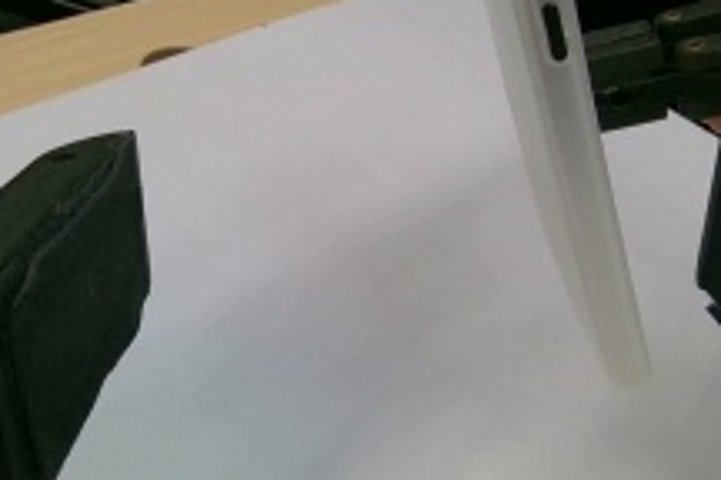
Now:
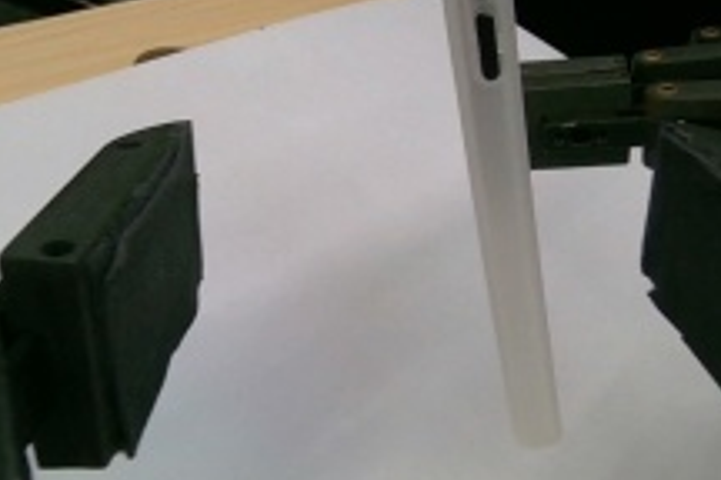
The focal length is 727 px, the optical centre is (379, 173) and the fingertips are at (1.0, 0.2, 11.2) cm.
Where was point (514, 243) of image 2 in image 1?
[597, 220]
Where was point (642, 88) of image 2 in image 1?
[671, 47]
